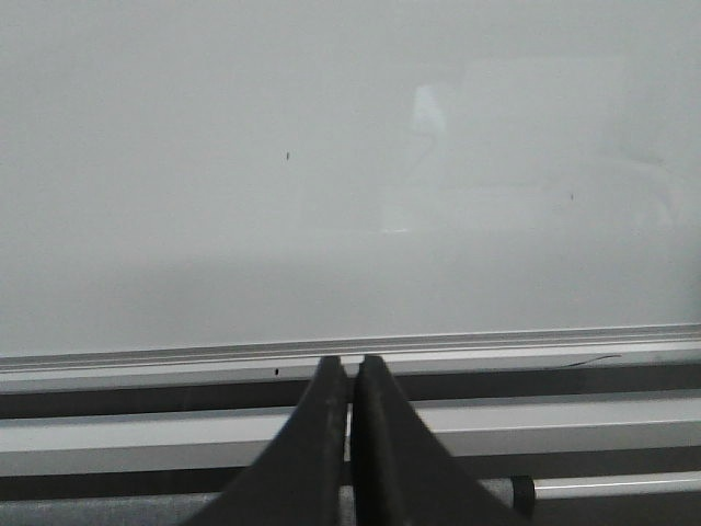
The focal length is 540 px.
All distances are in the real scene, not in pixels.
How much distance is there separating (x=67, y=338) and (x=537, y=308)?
19.5cm

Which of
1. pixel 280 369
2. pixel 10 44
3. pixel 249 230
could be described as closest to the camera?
pixel 10 44

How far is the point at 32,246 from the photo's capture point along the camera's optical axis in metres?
0.202

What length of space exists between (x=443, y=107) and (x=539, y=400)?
0.161 meters

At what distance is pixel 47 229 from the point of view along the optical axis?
0.652 ft

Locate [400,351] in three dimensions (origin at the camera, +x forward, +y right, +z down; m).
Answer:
(0.235, 0.021, 0.048)

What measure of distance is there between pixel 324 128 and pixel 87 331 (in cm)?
13.3

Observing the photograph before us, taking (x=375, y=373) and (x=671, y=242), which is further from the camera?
(x=671, y=242)

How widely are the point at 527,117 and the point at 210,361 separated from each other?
161mm

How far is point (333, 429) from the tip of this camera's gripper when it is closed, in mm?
35

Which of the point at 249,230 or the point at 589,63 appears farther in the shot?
the point at 249,230

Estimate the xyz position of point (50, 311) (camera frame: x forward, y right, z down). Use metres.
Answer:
(0.219, -0.121, 0.028)

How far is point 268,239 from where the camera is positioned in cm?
20.3

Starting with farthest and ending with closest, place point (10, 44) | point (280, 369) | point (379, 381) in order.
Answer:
point (280, 369) > point (10, 44) > point (379, 381)

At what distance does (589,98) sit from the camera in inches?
6.99

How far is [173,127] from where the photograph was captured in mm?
180

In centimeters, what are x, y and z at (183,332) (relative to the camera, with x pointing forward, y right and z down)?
(22.6, -7.0, 3.8)

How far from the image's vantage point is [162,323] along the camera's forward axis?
223 millimetres

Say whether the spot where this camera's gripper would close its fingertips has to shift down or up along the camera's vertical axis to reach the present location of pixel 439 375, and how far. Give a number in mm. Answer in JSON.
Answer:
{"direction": "down", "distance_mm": 27}

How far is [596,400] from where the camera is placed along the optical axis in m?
0.264

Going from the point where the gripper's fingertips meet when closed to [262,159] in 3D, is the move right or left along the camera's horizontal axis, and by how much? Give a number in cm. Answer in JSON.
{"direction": "left", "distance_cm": 3.0}

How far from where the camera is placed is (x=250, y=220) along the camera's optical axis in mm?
199

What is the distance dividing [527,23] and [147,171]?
13.3 cm

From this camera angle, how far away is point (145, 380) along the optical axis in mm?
239

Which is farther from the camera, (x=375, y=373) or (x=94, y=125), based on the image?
(x=94, y=125)

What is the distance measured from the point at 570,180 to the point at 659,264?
0.181 feet

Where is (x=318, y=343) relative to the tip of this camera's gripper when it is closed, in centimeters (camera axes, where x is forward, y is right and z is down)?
(11.4, -1.4, 1.1)
